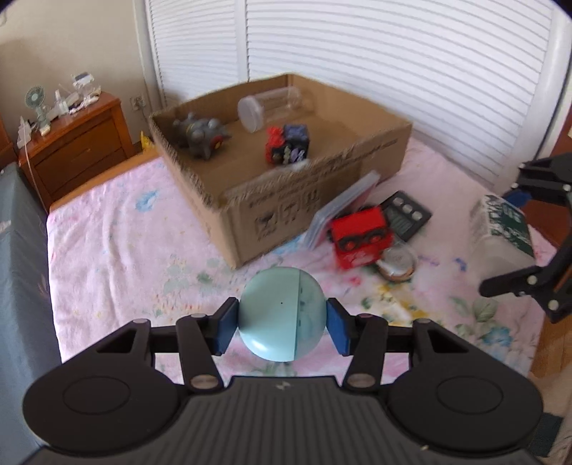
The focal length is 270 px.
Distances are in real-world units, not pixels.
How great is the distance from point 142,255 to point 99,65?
1.325 meters

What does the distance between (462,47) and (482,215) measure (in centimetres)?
39.8

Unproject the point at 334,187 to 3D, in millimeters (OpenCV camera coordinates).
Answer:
(49, -49, 246)

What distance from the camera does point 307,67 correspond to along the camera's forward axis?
0.577 m

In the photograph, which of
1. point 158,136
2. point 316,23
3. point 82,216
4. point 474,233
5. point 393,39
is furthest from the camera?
point 316,23

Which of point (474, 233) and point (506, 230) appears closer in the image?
point (506, 230)

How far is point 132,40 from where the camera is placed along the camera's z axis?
914mm

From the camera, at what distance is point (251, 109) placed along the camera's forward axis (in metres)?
0.334

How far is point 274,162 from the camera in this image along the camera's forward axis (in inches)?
12.11

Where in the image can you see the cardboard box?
[322,200]

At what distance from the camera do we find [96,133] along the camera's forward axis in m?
0.789

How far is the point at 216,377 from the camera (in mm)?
63

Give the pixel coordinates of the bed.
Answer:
[118, 236]

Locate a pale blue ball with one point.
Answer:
[282, 315]

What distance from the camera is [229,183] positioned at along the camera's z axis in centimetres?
29.1

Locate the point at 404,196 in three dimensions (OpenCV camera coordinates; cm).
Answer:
(14.3, -5.2, 28.8)

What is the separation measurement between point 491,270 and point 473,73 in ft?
1.406

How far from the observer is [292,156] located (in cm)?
29.7

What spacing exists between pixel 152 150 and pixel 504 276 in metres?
0.463

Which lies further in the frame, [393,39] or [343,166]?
[393,39]
